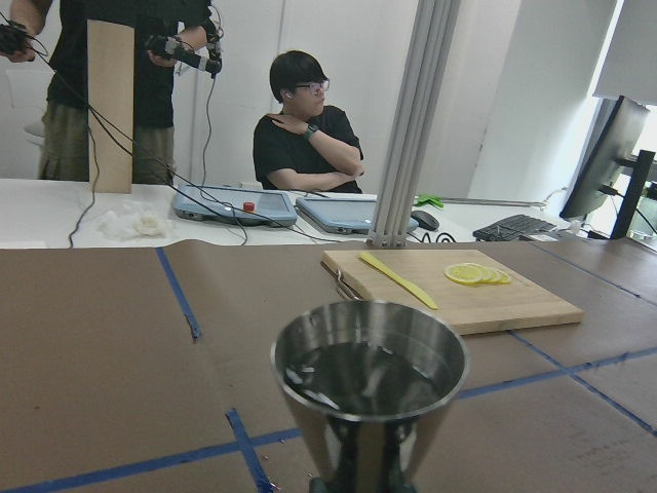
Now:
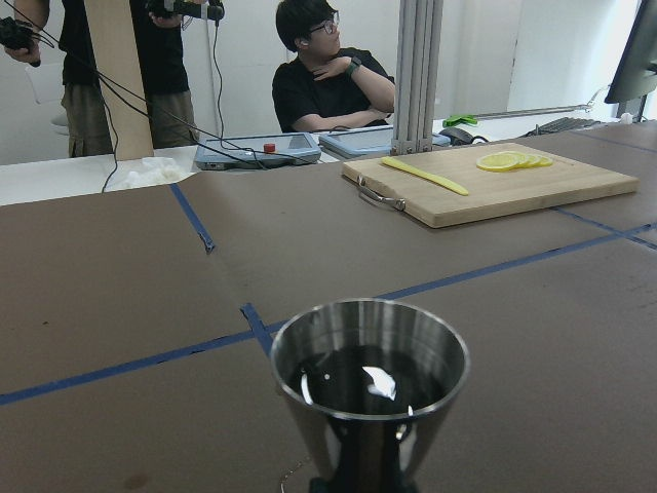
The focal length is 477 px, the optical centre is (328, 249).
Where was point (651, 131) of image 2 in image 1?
[596, 252]
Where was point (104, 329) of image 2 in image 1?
[94, 423]
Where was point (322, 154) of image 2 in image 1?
[298, 218]
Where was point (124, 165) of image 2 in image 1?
[101, 200]
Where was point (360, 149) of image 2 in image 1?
[335, 221]
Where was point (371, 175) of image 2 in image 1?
[349, 270]
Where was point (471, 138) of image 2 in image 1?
[437, 224]
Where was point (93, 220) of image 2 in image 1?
[80, 282]
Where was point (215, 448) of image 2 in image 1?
out of view
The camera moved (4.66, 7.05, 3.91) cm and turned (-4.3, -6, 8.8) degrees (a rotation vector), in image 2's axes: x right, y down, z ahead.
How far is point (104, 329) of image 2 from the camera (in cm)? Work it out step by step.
In image 1: (94, 423)
Lens distortion: small
Without the rotation = (94, 423) rotated by (4.3, 6, -8.8) degrees = (182, 405)
Parallax in x = 182 - 104 = 78 px
Pixels from centre = 182 - 328 = -146 px
Depth = (focal length * move right - pixels from centre * move ahead) / parallax = (477 * 4.66 - (-146) * 3.91) / 78 = (2222.82 - (-570.86)) / 78 = 2793.68 / 78 = 35.8 cm
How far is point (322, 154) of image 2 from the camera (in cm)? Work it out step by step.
In image 1: (298, 218)
Lens distortion: small
Without the rotation = (298, 218) rotated by (4.3, 6, -8.8) degrees = (341, 183)
Parallax in y = 183 - 154 = 29 px
Pixels from centre = 183 - 249 = -66 px
Depth = (focal length * move down - pixels from centre * move ahead) / parallax = (477 * 7.05 - (-66) * 3.91) / 29 = (3362.85 - (-258.06)) / 29 = 3620.91 / 29 = 124.9 cm
